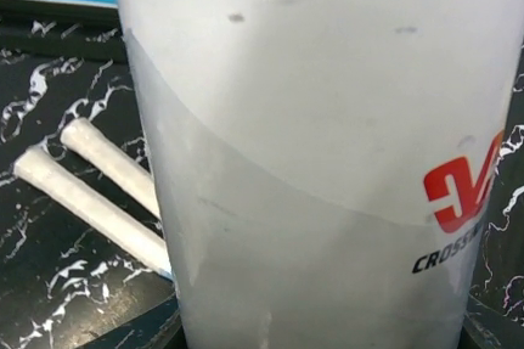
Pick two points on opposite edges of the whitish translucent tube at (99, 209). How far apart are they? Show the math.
Real span ≈ 2.4 cm
Endpoints: (90, 223), (107, 200)
Span in the image = sqrt((107 - 90)^2 + (223 - 200)^2) = 29 px
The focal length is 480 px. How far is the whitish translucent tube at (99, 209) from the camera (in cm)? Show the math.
Depth = focal length * real span / span in the image = 480 * 2.4 / 29 = 39.7 cm
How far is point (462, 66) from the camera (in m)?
0.060
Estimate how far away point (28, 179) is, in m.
0.404
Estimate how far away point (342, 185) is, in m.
0.063
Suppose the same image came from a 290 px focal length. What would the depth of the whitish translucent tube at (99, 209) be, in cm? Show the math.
Depth = focal length * real span / span in the image = 290 * 2.4 / 29 = 24.0 cm
